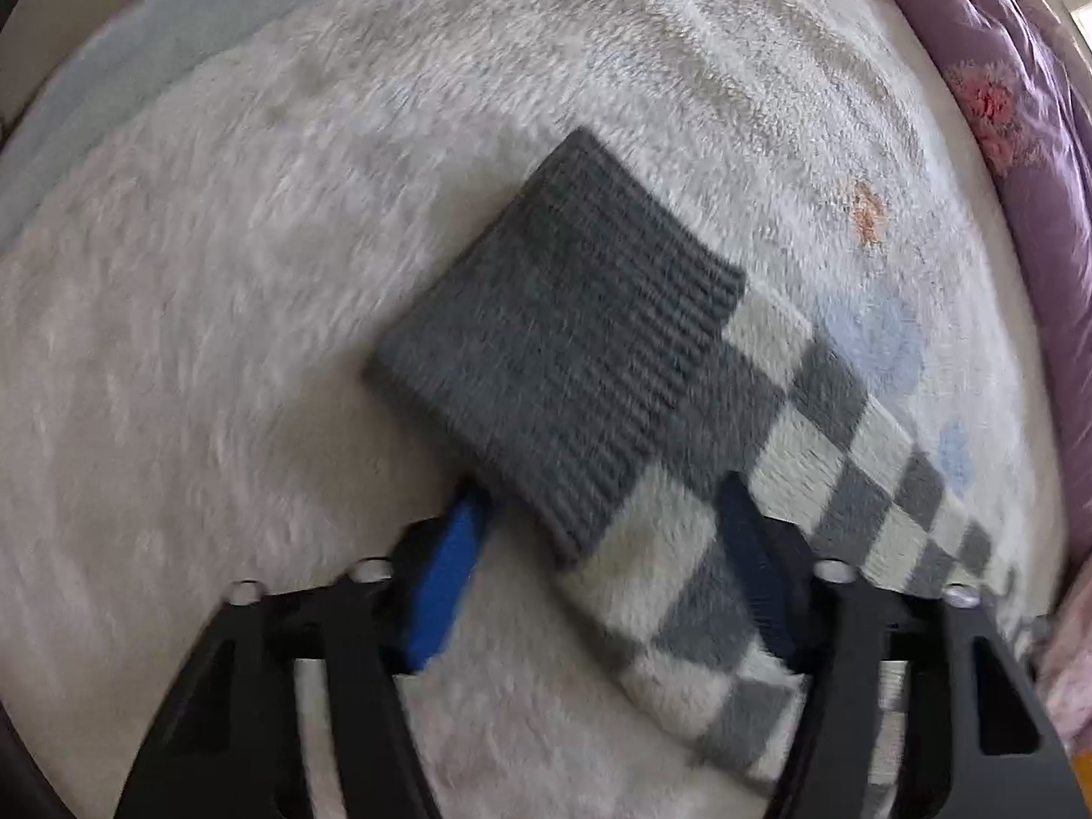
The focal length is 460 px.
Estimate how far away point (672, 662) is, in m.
0.13
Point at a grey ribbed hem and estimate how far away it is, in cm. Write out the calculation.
Pixel: (558, 343)
Endpoints: (469, 249), (663, 425)
Span in pixels = √((663 - 469)² + (425 - 249)²) = 262 px
Physical span ≈ 7.4 cm
Distance from the camera = focal length × physical span / span in pixels = 460 × 7.4 / 262 = 13.0 cm
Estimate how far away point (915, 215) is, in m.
0.22
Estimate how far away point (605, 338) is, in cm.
12.7
